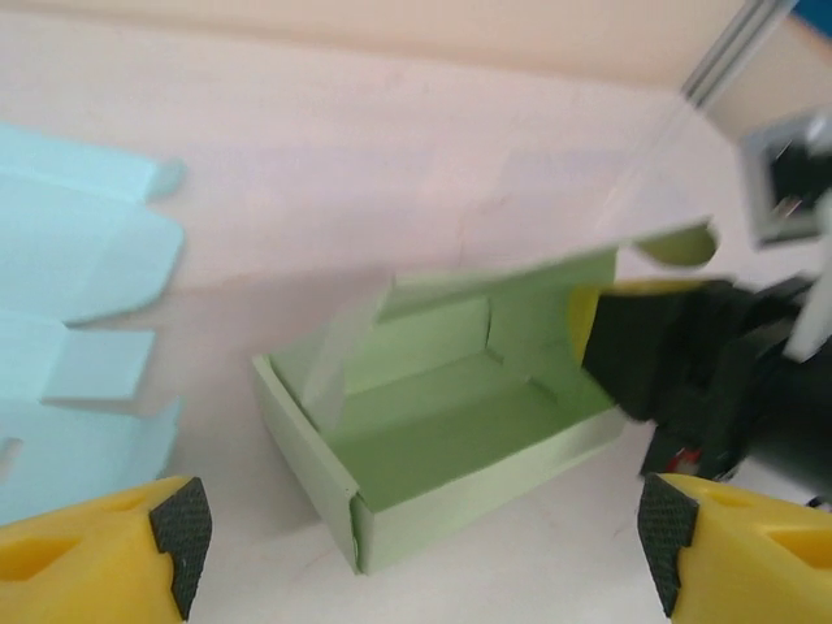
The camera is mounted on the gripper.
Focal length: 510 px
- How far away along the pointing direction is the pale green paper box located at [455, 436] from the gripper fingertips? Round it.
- approx. 15 cm
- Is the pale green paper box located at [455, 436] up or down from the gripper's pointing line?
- down
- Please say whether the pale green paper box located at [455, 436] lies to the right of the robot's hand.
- yes
